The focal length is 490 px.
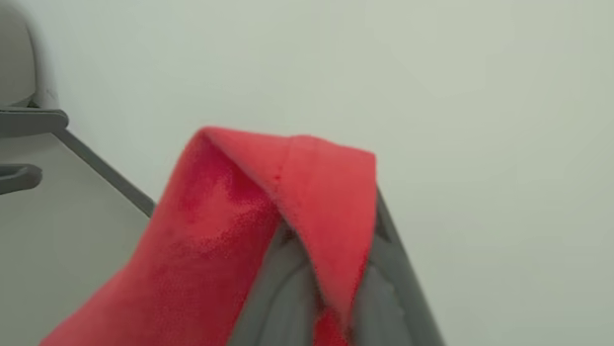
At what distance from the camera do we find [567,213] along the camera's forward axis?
0.388 meters

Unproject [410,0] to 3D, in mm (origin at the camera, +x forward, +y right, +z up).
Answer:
(424, 92, 152)

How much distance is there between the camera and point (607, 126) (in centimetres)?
34.3

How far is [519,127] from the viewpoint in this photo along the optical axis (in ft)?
1.289

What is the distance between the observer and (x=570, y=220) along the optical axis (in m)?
0.388

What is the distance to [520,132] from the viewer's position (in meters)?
0.393

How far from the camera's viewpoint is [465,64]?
411mm

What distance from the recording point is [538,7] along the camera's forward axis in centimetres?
35.5

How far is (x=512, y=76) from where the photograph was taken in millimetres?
384

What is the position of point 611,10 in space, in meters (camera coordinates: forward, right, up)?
(0.323, 0.208, 0.111)

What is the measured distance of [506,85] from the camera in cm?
39.0

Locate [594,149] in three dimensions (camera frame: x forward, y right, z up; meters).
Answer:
(0.354, 0.212, 0.017)
